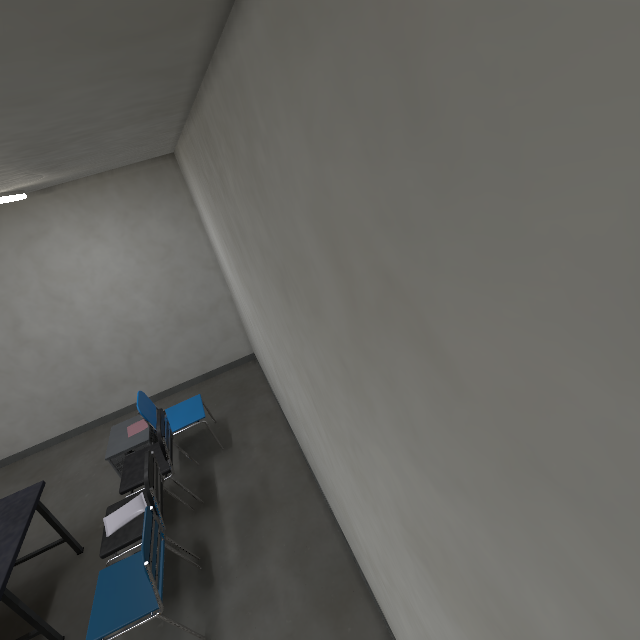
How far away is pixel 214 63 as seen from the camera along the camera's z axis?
0.73m

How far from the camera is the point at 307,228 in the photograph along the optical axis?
58.7 cm

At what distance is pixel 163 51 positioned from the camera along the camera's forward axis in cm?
61.1

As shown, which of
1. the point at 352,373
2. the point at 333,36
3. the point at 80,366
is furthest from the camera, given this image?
the point at 80,366

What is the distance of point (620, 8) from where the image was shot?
133mm

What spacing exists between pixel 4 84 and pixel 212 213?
1.78 m

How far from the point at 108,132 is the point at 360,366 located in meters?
1.30

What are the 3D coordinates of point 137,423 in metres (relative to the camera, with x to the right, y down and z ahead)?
(-1.886, 1.070, 3.837)

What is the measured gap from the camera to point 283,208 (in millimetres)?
675

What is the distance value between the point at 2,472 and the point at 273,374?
3955 millimetres

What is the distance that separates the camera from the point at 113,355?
4.54 meters

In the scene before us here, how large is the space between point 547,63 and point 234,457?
3.90 meters

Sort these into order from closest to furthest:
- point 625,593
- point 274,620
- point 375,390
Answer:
point 625,593 < point 375,390 < point 274,620

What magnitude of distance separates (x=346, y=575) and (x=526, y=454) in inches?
105.22

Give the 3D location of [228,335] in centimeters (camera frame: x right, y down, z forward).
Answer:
(-122.8, 20.8, 498.5)

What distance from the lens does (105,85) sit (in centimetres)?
71.1

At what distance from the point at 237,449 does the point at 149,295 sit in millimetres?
2126

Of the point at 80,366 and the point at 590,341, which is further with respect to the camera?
the point at 80,366

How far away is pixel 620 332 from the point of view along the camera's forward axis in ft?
0.59

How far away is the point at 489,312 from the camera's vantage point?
26.3cm

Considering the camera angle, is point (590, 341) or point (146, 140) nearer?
point (590, 341)

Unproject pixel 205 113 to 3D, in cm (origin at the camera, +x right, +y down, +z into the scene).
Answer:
(-32.9, -59.3, 106.7)

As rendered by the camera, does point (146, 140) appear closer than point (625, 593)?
No
